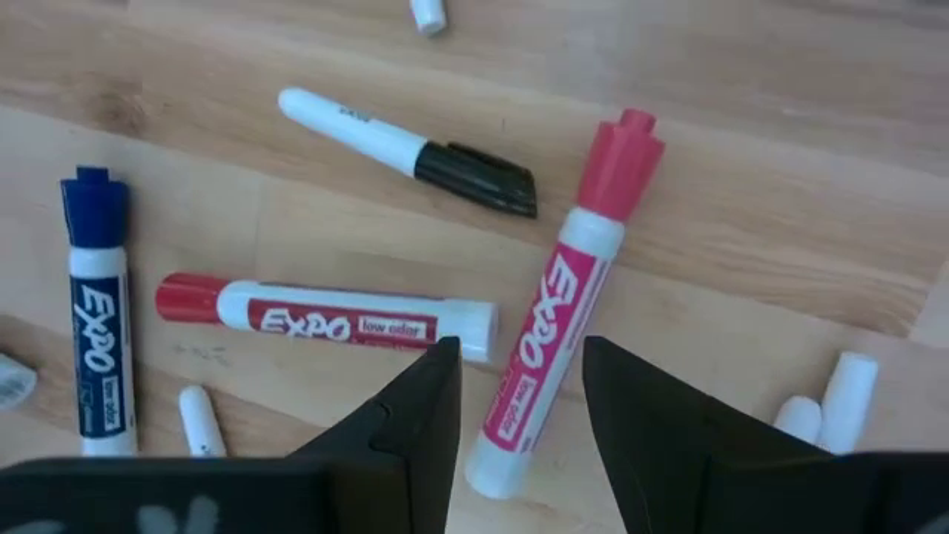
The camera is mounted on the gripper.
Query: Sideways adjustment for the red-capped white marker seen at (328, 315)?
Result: Left 5.7 centimeters
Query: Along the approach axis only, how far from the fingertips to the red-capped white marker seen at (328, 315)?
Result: 4.0 centimeters
